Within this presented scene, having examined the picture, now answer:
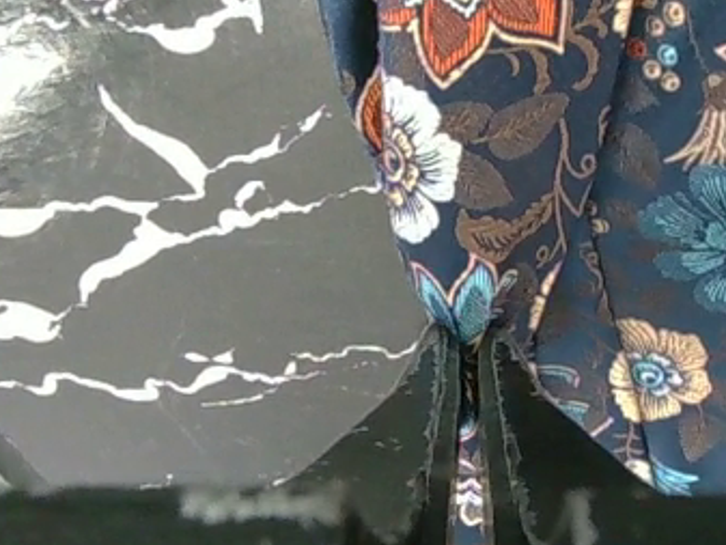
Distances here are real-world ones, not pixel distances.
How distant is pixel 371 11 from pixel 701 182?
55mm

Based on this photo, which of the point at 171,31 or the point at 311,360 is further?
the point at 311,360

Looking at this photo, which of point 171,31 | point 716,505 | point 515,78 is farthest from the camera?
point 171,31

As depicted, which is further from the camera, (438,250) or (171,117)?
(171,117)

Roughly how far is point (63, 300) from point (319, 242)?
6.0 cm

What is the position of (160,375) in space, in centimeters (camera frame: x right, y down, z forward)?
(-4.3, 2.2, 19.0)

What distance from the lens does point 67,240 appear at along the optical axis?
0.168 metres

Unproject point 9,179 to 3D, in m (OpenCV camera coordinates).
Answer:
(-0.063, -0.017, 0.161)

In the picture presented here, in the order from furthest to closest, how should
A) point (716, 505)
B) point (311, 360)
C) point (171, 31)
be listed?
point (311, 360) > point (171, 31) > point (716, 505)

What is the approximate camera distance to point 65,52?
13.9cm

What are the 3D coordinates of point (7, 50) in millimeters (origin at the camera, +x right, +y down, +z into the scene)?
(-56, -36, 141)

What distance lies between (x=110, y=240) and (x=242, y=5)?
0.195 feet

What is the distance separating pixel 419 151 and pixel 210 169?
50 millimetres

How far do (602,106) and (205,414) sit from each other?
122mm

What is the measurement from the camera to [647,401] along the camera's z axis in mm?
151

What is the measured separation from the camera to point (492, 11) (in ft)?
0.320

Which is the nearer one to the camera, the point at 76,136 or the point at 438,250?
the point at 438,250

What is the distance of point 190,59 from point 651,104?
0.232 ft

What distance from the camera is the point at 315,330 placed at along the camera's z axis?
0.559ft

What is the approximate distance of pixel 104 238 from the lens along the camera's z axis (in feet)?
0.542

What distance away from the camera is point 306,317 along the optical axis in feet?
0.551

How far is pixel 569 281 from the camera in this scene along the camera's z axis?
13.3 cm

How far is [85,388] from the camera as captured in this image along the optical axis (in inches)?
7.85
